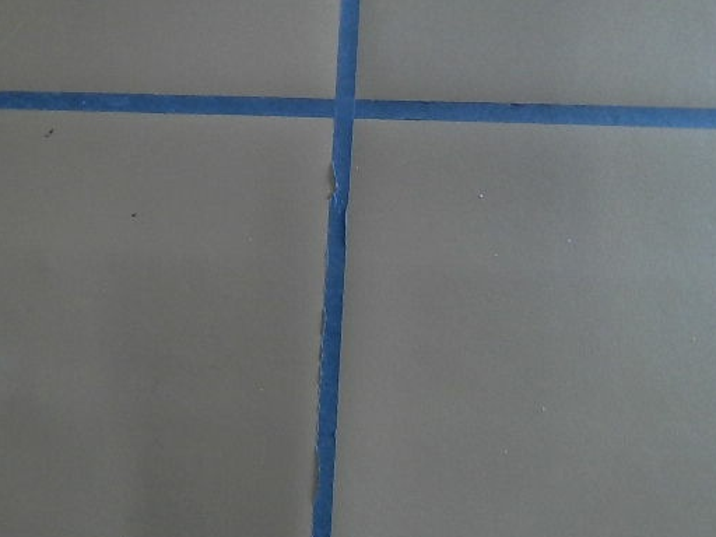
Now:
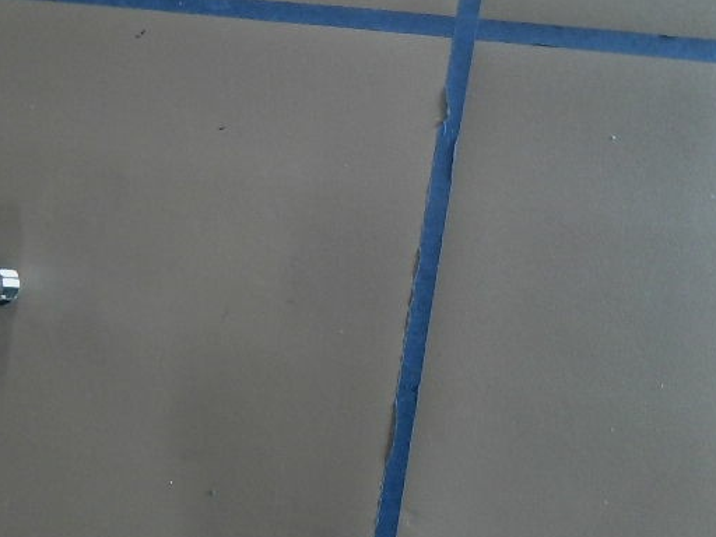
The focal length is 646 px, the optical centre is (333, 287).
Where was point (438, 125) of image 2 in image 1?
[329, 197]
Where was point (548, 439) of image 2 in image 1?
[452, 466]
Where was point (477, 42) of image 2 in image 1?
[356, 120]
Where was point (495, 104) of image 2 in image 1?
[377, 174]
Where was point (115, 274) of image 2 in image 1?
[48, 358]
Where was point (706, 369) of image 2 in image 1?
[579, 390]
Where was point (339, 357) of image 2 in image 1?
[262, 413]
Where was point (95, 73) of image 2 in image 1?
[10, 173]
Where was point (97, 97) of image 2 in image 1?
[14, 195]
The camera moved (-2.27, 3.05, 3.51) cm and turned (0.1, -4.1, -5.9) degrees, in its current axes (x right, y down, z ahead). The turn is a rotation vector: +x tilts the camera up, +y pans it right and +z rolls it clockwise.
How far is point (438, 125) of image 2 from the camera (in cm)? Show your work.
In image 1: (329, 197)
Lens distortion: small
Without the rotation = (329, 197) rotated by (-0.1, 4.1, 5.9) degrees = (384, 200)
Disparity in y = 200 - 125 = 75 px
Pixels from centre = 200 - 287 = -87 px
Depth = (focal length * move down - pixels from centre * move ahead) / disparity = (646 * 3.05 - (-87) * 3.51) / 75 = (1970.3 - (-305.37)) / 75 = 2275.67 / 75 = 30.3 cm
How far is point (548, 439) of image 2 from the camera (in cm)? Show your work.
In image 1: (452, 466)
Lens distortion: small
Without the rotation = (452, 466) rotated by (-0.1, 4.1, 5.9) degrees = (481, 484)
Disparity in x = 481 - 548 = -67 px
Pixels from centre = 481 - 333 = 148 px
Depth = (focal length * move right - pixels from centre * move ahead) / disparity = (646 * (-2.27) - 148 * 3.51) / (-67) = (-1466.42 - 519.48) / (-67) = -1985.9 / (-67) = 29.6 cm
